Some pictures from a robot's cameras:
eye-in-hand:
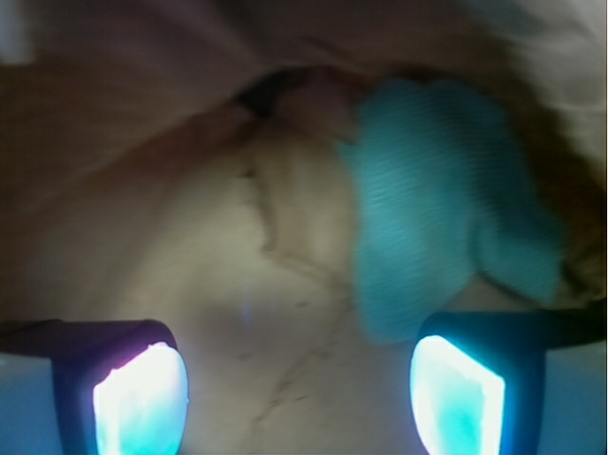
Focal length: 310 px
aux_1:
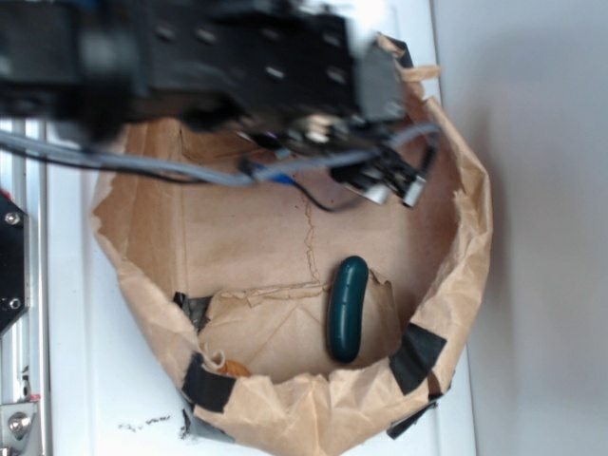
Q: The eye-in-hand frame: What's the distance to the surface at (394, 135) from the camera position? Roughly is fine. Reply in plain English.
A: Measured from the camera, the surface at (394, 135) is 0.10 m away.
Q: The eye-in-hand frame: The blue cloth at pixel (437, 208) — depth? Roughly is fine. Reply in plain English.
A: The blue cloth at pixel (437, 208) is at a depth of 0.10 m.
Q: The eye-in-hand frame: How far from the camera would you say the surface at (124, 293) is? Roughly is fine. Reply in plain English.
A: The image puts the surface at (124, 293) at a depth of 0.13 m.
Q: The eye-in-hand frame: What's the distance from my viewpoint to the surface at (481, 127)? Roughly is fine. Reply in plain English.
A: The distance between the lens and the surface at (481, 127) is 0.09 m.
